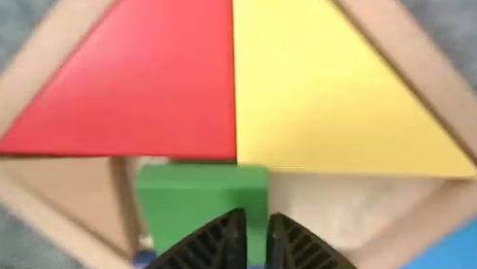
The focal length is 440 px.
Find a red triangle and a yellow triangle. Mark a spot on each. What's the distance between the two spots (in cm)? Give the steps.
Red triangle: at (144, 86), depth: about 11.5 cm
Yellow triangle: at (324, 106), depth: about 11.7 cm
Gap across the image: about 4.8 cm
Depth gap = 11.7 - 11.5 = 0.2 cm
Total distance = sqrt(gap across the image^2 + depth gap^2) = sqrt(4.8^2 + 0.2^2) = 4.8 cm
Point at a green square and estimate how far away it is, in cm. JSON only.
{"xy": [181, 196], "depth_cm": 12.0}
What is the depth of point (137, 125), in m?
0.12
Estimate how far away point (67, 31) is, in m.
0.11
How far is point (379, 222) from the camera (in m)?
0.14
